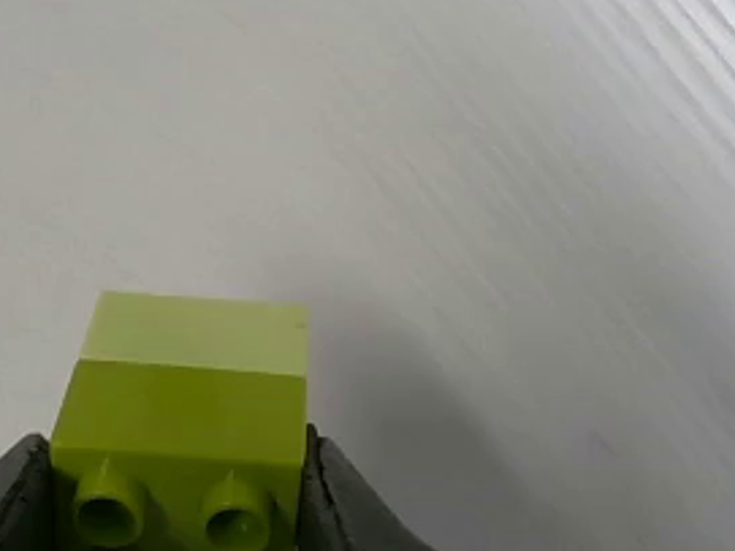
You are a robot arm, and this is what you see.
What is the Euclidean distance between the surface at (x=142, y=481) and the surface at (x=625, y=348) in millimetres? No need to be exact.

164

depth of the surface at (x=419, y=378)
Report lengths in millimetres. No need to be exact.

283

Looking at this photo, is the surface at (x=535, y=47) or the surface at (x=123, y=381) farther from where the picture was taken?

surface at (x=535, y=47)

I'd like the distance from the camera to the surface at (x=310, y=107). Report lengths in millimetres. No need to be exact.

287

